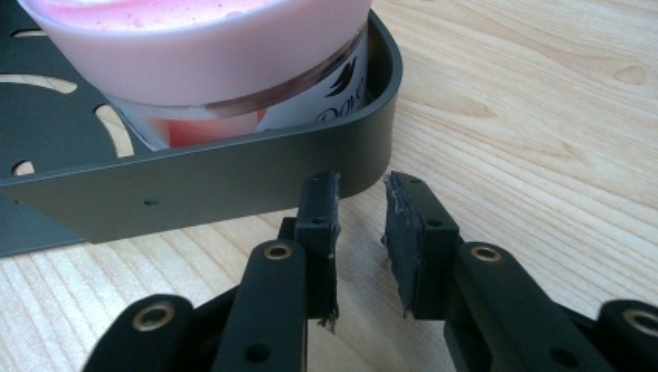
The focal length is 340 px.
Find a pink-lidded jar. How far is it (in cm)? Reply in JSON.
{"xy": [213, 70], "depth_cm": 7.5}
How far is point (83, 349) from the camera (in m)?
0.106
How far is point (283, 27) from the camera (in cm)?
7.4
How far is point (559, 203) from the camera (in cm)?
12.0
